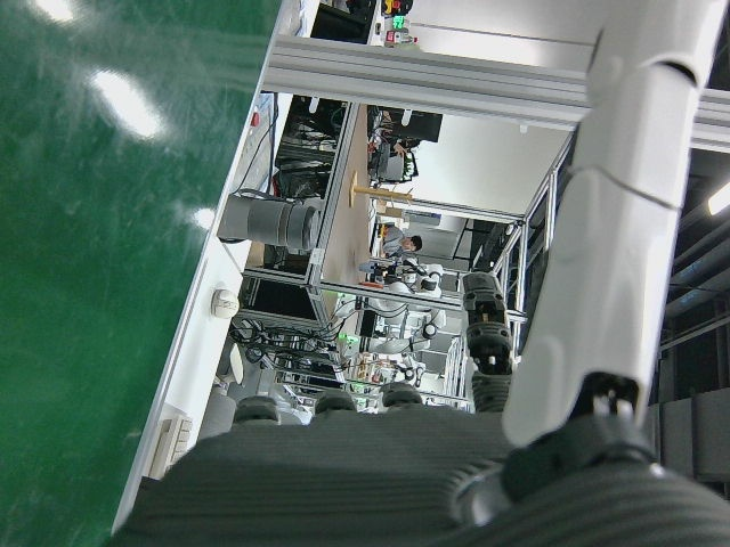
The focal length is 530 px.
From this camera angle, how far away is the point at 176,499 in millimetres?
108

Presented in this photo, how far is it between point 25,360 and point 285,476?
0.103 m

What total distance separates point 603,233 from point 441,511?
0.074 meters

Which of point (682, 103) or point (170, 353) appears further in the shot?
point (170, 353)

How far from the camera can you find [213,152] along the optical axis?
0.281m

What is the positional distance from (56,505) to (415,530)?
0.158m

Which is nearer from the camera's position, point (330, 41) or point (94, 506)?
point (94, 506)

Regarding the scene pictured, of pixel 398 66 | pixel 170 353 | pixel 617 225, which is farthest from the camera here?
pixel 398 66

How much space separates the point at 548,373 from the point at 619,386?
0.015 meters

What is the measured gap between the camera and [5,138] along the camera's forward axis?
140mm

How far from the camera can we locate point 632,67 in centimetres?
14.5

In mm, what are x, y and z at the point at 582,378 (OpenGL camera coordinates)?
(47, -22, -115)

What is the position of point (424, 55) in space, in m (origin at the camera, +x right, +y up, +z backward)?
(0.065, 0.249, -0.592)

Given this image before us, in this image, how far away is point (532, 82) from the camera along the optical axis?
565mm

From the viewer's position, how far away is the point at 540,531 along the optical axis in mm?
89

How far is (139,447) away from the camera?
24.9 centimetres

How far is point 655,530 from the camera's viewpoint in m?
0.090

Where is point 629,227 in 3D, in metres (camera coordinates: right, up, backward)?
(0.065, 0.012, -0.132)

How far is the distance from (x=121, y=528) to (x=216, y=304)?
1.031 m

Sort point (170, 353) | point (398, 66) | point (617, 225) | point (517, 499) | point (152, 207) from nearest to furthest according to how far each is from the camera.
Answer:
point (517, 499), point (617, 225), point (152, 207), point (170, 353), point (398, 66)

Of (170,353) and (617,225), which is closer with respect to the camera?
(617,225)

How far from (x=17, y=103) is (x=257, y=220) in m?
0.719

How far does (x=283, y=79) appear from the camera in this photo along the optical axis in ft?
1.971
